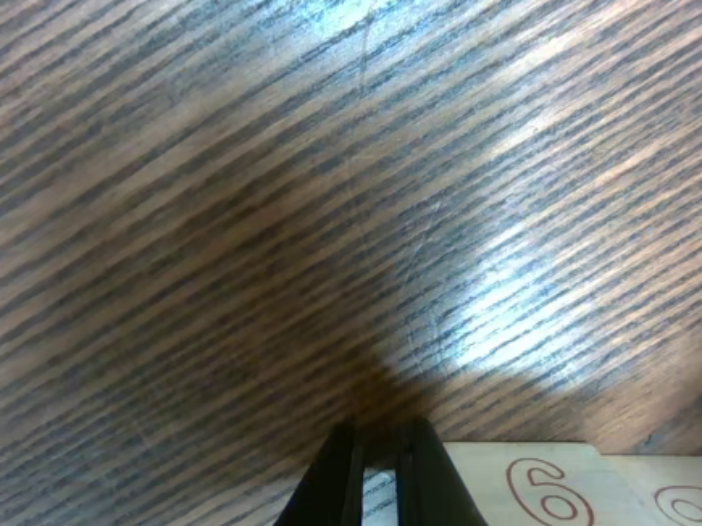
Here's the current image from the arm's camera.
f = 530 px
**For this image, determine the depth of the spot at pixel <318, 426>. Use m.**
The photo places the spot at pixel <318, 426> at a depth of 0.095m.

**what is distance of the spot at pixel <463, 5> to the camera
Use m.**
The range from the camera to the spot at pixel <463, 5> is 0.078m.

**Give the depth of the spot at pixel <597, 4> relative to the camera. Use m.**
Seen from the camera, the spot at pixel <597, 4> lies at a depth of 0.079m.

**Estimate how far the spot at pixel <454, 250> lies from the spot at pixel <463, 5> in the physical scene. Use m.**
The vector from the spot at pixel <463, 5> to the spot at pixel <454, 250> has a length of 0.038m.

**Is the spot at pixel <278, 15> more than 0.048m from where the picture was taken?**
Yes.

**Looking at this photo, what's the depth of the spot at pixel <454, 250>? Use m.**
The spot at pixel <454, 250> sits 0.088m from the camera.

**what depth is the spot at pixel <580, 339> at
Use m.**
The depth of the spot at pixel <580, 339> is 0.093m.

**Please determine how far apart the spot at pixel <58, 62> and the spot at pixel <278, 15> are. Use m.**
Measured point to point, the spot at pixel <58, 62> and the spot at pixel <278, 15> are 0.033m apart.

